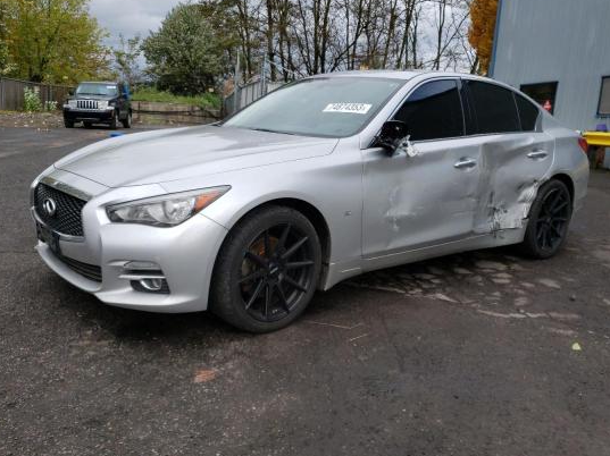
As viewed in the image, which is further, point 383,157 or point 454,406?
point 383,157

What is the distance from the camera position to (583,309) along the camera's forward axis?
3734 millimetres

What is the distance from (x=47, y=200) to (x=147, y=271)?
878 mm

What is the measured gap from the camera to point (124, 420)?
2.24 m

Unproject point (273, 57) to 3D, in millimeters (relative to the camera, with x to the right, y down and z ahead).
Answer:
(-1663, -8929, 28693)

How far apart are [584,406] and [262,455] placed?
1.49 metres

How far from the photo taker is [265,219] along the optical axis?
287 cm

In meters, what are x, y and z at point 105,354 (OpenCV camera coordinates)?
(-1.00, 0.63, 2.75)

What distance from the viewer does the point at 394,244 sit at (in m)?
3.51

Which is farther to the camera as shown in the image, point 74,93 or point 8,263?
point 74,93

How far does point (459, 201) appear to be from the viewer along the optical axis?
3.84 meters

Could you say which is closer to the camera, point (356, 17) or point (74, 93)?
point (74, 93)

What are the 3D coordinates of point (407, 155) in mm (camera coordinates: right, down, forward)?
(643, -454, 3480)

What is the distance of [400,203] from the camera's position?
3.47 metres

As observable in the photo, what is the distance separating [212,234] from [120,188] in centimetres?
52

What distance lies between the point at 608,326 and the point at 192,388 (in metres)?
2.58

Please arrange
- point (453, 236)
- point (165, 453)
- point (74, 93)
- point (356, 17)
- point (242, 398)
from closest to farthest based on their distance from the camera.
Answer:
point (165, 453)
point (242, 398)
point (453, 236)
point (74, 93)
point (356, 17)

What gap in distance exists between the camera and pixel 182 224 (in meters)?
2.65

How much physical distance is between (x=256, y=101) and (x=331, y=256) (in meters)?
1.93

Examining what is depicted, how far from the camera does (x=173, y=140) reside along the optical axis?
361cm

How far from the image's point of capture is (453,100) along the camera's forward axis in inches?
157

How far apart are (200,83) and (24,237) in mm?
41360

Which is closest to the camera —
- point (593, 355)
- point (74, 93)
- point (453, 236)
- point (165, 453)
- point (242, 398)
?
point (165, 453)
